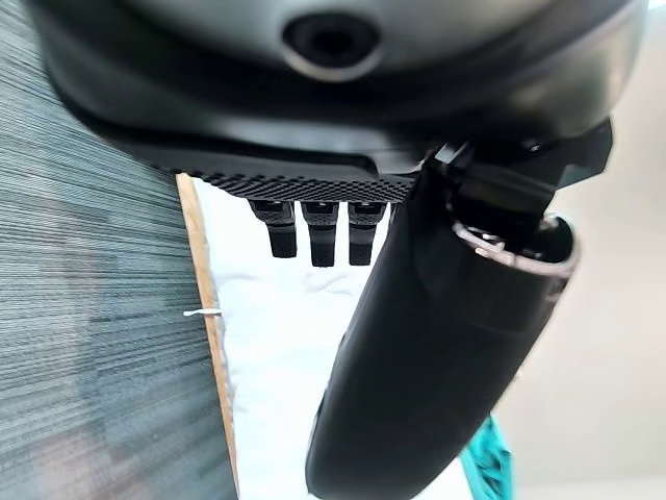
which is deeper the point at <329, 278> or the point at <177, 141> -> The point at <329, 278>.
Give the depth of the point at <280, 321> relative to the camera. -> 20.4 inches.
Which of the point at <128, 308> or the point at <353, 433> is the shorter distance from the camera? -> The point at <353, 433>.
The point at <389, 306> or the point at <70, 125>, farther from camera? -> The point at <70, 125>.
How far would I have to move to get from the point at <70, 125> to the point at <389, 306> in a straight line? -> 37.6 inches.
